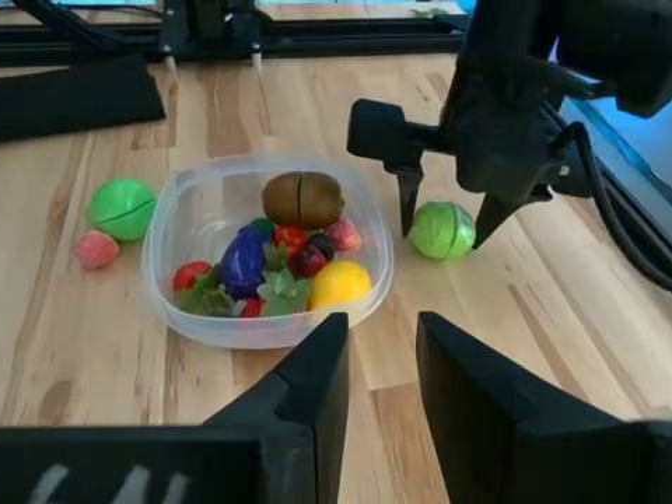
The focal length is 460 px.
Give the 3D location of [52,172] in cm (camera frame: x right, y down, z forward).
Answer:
(-26.5, -7.4, 42.8)

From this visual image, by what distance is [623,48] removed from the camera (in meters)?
0.223

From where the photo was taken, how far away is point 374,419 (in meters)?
0.292

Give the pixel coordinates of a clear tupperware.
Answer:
(256,252)

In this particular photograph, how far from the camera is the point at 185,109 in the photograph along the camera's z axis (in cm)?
51.2

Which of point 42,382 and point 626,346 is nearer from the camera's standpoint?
point 42,382

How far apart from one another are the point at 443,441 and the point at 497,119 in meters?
0.218

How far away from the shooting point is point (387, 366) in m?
0.318

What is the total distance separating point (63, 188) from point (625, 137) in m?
2.675

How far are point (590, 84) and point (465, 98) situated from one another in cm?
6.6

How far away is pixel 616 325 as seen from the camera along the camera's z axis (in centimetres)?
35.2

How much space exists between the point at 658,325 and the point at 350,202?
266 mm

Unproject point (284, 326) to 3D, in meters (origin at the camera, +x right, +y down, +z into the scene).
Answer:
(-0.031, 0.047, 0.283)

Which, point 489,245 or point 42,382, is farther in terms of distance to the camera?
point 489,245

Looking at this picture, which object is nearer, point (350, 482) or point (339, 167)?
point (350, 482)

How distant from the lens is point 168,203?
13.46 inches

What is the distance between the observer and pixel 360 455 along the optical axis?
0.906ft

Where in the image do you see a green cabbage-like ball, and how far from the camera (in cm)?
[443, 231], 36.0 cm

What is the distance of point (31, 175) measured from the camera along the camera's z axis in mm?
423
